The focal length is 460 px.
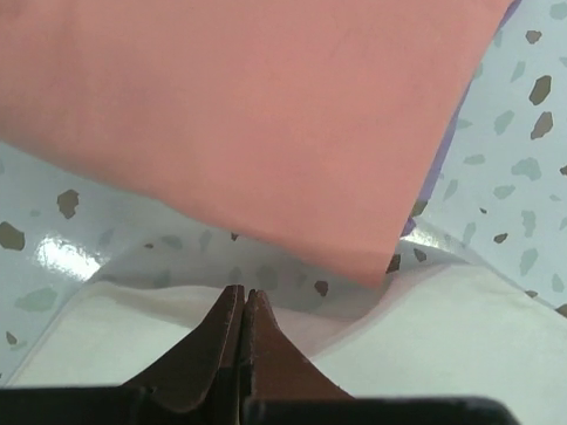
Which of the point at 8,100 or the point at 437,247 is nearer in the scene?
the point at 8,100

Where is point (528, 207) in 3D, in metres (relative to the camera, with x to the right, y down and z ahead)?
(0.165, -0.003, 0.310)

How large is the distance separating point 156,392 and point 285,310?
0.226 meters

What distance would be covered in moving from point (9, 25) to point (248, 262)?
173 mm

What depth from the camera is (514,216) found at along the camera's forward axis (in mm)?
309

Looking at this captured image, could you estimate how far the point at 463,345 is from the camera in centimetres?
31.5

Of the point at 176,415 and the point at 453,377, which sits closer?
the point at 176,415

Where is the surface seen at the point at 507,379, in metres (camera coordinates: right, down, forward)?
(0.159, 0.119, 0.324)

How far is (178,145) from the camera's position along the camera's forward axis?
0.197 metres

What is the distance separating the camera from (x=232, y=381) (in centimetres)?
7.8

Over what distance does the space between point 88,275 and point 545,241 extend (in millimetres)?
300

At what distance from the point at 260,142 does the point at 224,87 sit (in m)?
0.028

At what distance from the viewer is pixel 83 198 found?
26.3cm

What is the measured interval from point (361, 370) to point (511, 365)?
0.111m

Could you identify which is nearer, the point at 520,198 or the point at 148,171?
the point at 148,171

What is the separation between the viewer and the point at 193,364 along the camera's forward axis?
8.4 centimetres

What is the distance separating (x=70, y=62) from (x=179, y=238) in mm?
122

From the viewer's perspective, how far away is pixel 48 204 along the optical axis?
0.852ft

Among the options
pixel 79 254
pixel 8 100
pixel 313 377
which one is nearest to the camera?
pixel 313 377

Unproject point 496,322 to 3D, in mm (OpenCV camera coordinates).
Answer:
(147, 76, 317)

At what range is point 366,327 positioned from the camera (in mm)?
302

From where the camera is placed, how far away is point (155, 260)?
0.274m

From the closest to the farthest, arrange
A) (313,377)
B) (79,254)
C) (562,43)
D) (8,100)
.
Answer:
(313,377) < (8,100) < (79,254) < (562,43)
